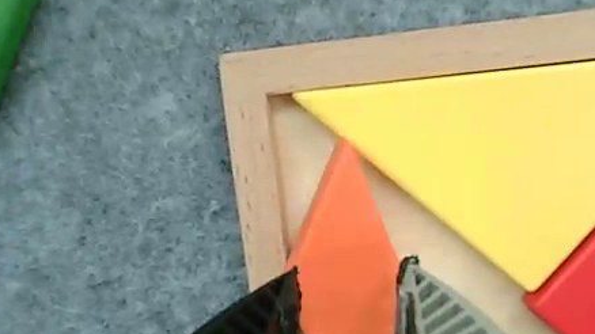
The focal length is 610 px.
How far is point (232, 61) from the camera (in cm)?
13.2
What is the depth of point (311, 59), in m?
0.131
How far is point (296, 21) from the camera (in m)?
0.138
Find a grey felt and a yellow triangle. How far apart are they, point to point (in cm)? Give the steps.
Grey felt: pixel (79, 240), depth ≈ 14.9 cm
Yellow triangle: pixel (519, 155), depth ≈ 13.1 cm
Difference in the image plane ≈ 10.3 cm
Depth difference = 14.9 − 13.1 = 1.8 cm
Total distance = √(difference in the image plane² + depth difference²) = √(10.3² + 1.8²) = 10.5 cm
